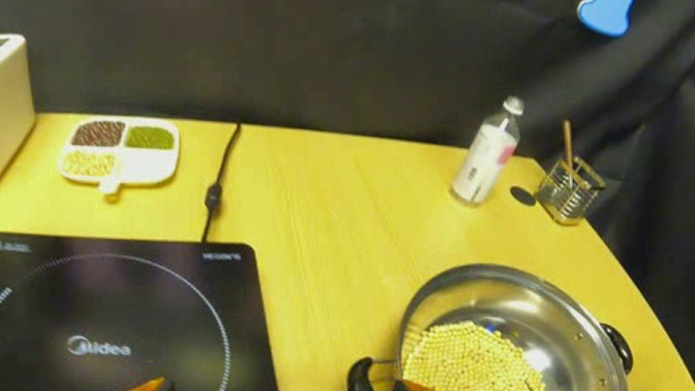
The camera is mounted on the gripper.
Of pixel (348, 366) and the small bottle at pixel (488, 153), the camera is closer to pixel (348, 366).
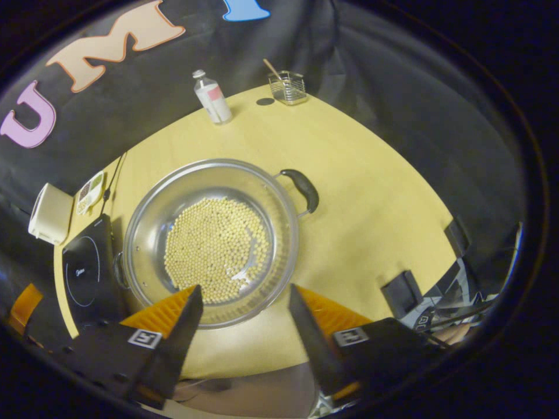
Of the pot at pixel (145, 221) and pixel (280, 102), the camera is closer to the pot at pixel (145, 221).
